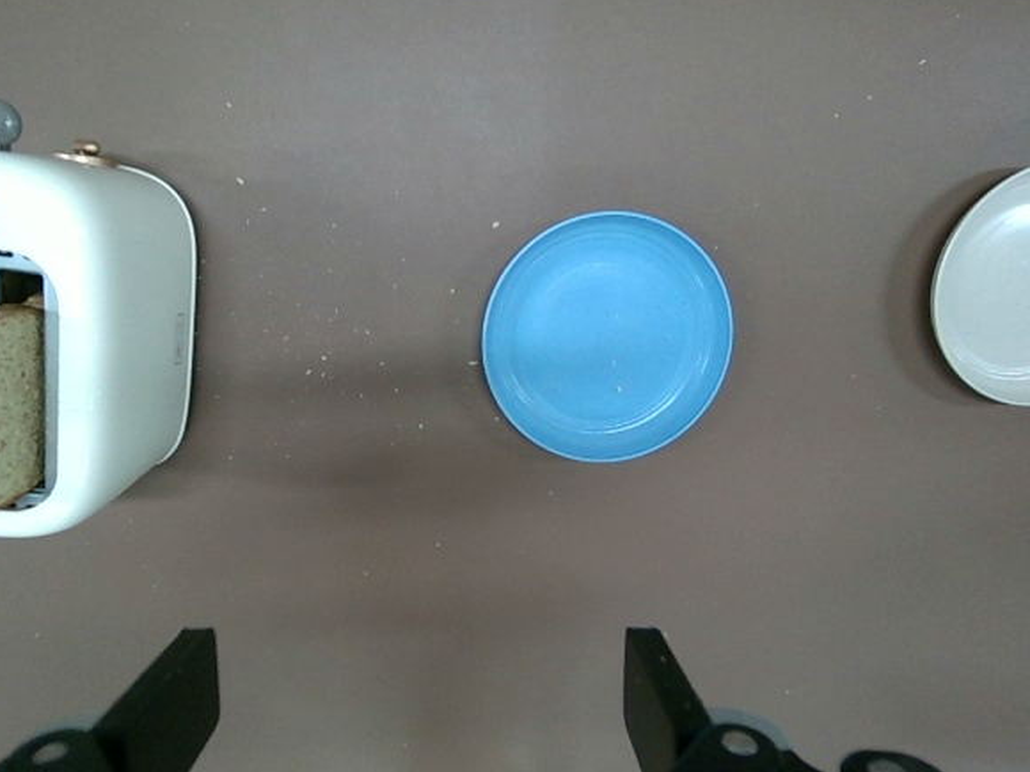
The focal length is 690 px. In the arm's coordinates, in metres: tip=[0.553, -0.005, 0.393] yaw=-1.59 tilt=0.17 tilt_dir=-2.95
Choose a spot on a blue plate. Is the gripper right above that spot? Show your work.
Blue plate: at (610, 322)
Spot straight below the gripper: (436, 334)
Error right in the picture ≈ 0.140 m
Error up in the picture ≈ 0.007 m
Picture right, in the arm's axes = (cos(yaw), sin(yaw)) = (cos(-1.59), sin(-1.59)) = (-0.019, -1.000)
Picture up, in the arm's axes = (-sin(yaw), cos(yaw)) = (1.000, -0.019)
Move = error right × picture right + error up × picture up = 0.140 × (-0.019, -1.000) + 0.007 × (1.000, -0.019) = (0.004, -0.140) m
New position = tip + move = (0.553, -0.005) + (0.004, -0.140) = (0.557, -0.145) m
Distance to move = √(0.004² + (-0.140)²) = 0.140 m
Lined up (within 0.02 m)? 0.140 ≥ 0.02, so no
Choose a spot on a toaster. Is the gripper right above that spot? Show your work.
Toaster: at (84, 231)
Spot straight below the gripper: (436, 334)
Error right in the picture ≈ -0.188 m
Error up in the picture ≈ 0.091 m
Picture right, in the arm's axes = (cos(yaw), sin(yaw)) = (cos(-1.59), sin(-1.59)) = (-0.019, -1.000)
Picture up, in the arm's axes = (-sin(yaw), cos(yaw)) = (1.000, -0.019)
Move = error right × picture right + error up × picture up = -0.188 × (-0.019, -1.000) + 0.091 × (1.000, -0.019) = (0.095, 0.186) m
New position = tip + move = (0.553, -0.005) + (0.095, 0.186) = (0.648, 0.181) m
Distance to move = √(0.095² + 0.186²) = 0.209 m
Lined up (within 0.02 m)? 0.209 ≥ 0.02, so no
